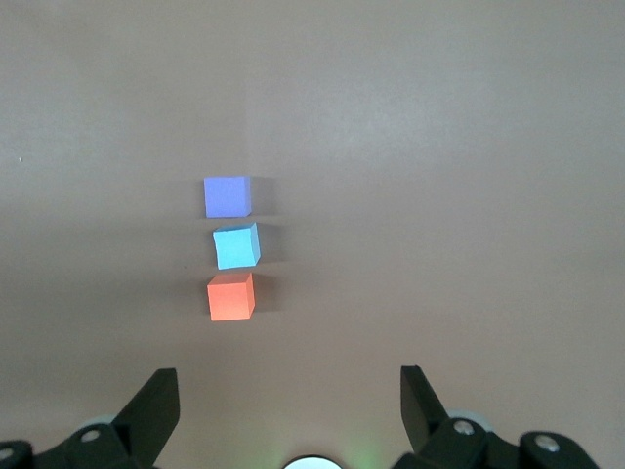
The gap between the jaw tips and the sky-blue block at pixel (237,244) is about 42.8 centimeters.
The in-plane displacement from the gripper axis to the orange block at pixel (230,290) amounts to 11.7 centimeters left and 7.5 centimeters down.
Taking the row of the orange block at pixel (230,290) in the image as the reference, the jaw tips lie below it.
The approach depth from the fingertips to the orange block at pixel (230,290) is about 42.5 centimeters.
